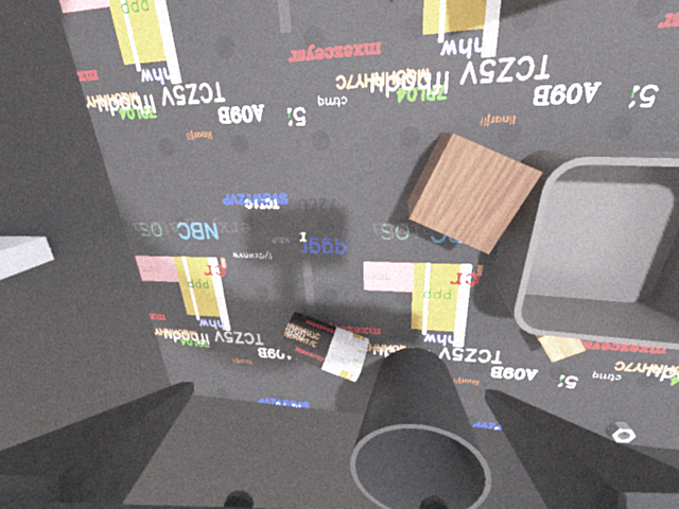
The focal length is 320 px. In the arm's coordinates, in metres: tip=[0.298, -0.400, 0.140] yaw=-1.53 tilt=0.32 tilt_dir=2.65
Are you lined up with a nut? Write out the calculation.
Nut: pixel (621, 432)
Going straight down, the gripper lands at: (370, 260)
Offset right in the image ~ 0.194 m
Offset up in the image ~ -0.118 m
Image right, in the arm's axes = (cos(yaw), sin(yaw)) = (cos(-1.53), sin(-1.53)) = (0.041, -0.999)
Image up, in the arm's axes = (-sin(yaw), cos(yaw)) = (0.999, 0.041)
Move = offset right * image right + offset up * image up = 0.194 * (0.041, -0.999) + (-0.118) * (0.999, 0.041) = (-0.110, -0.199) m
Goal = tip + move = (0.298, -0.400) + (-0.110, -0.199) = (0.188, -0.599) m
Length of the move = sqrt((-0.110)**2 + (-0.199)**2) = 0.227 m
Lined up (within 0.02 m)? 0.227 >= 0.02, so no
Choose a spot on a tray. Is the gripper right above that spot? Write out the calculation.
Tray: pixel (595, 248)
Going straight down, the gripper lands at: (370, 260)
Offset right in the image ~ 0.139 m
Offset up in the image ~ 0.022 m
Image right, in the arm's axes = (cos(yaw), sin(yaw)) = (cos(-1.53), sin(-1.53)) = (0.041, -0.999)
Image up, in the arm's axes = (-sin(yaw), cos(yaw)) = (0.999, 0.041)
Move = offset right * image right + offset up * image up = 0.139 * (0.041, -0.999) + 0.022 * (0.999, 0.041) = (0.028, -0.138) m
Goal = tip + move = (0.298, -0.400) + (0.028, -0.138) = (0.326, -0.538) m
Length of the move = sqrt(0.028**2 + (-0.138)**2) = 0.141 m
Lined up (within 0.02 m)? 0.141 >= 0.02, so no
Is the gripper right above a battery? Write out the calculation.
Battery: pixel (324, 346)
Going straight down, the gripper lands at: (370, 260)
Offset right in the image ~ -0.027 m
Offset up in the image ~ -0.058 m
Image right, in the arm's axes = (cos(yaw), sin(yaw)) = (cos(-1.53), sin(-1.53)) = (0.041, -0.999)
Image up, in the arm's axes = (-sin(yaw), cos(yaw)) = (0.999, 0.041)
Move = offset right * image right + offset up * image up = -0.027 * (0.041, -0.999) + (-0.058) * (0.999, 0.041) = (-0.059, 0.025) m
Goal = tip + move = (0.298, -0.400) + (-0.059, 0.025) = (0.239, -0.375) m
Length of the move = sqrt((-0.059)**2 + 0.025**2) = 0.064 m
Lined up (within 0.02 m)? 0.064 >= 0.02, so no
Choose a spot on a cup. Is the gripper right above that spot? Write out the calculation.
Cup: pixel (417, 453)
Going straight down, the gripper lands at: (370, 260)
Offset right in the image ~ 0.045 m
Offset up in the image ~ -0.129 m
Image right, in the arm's axes = (cos(yaw), sin(yaw)) = (cos(-1.53), sin(-1.53)) = (0.041, -0.999)
Image up, in the arm's axes = (-sin(yaw), cos(yaw)) = (0.999, 0.041)
Move = offset right * image right + offset up * image up = 0.045 * (0.041, -0.999) + (-0.129) * (0.999, 0.041) = (-0.127, -0.050) m
Goal = tip + move = (0.298, -0.400) + (-0.127, -0.050) = (0.171, -0.450) m
Length of the move = sqrt((-0.127)**2 + (-0.050)**2) = 0.136 m
Lined up (within 0.02 m)? 0.136 >= 0.02, so no
